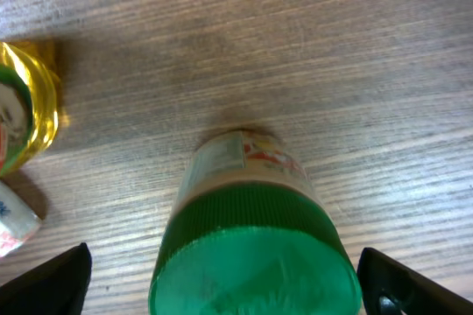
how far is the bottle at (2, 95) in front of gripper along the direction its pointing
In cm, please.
4.0 cm.
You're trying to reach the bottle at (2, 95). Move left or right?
Left.
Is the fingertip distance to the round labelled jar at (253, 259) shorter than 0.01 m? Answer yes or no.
No.
